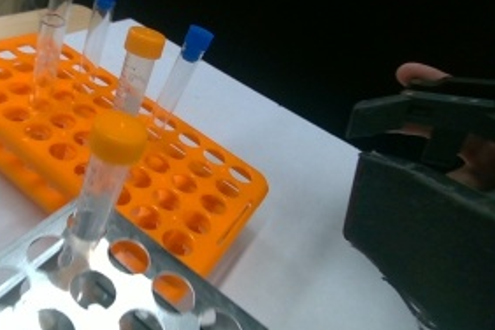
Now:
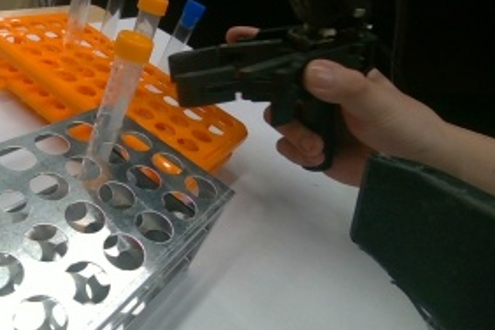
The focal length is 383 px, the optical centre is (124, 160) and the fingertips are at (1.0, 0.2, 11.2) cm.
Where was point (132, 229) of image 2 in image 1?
out of view
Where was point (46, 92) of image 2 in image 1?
[13, 152]
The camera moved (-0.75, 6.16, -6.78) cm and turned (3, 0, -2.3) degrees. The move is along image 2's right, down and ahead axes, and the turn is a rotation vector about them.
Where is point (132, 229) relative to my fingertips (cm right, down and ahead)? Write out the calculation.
In image 1: out of view, so can't triangulate
Estimated depth ≈ 17.4 cm
Right of the camera = (x − centre x) × depth / focal length = (132 − 124) × 17.4 / 383 = 0.4 cm
Down from the camera = (y − centre y) × depth / focal length = (229 − 160) × 17.4 / 383 = 3.1 cm
Offset = (right, down, depth) − fingertips = (0.4, 3.1, 17.4) − (1.0, 0.2, 11.2) = (-0.6, 2.9, 6.2) cm
Would closing now pinch that exact spot? no
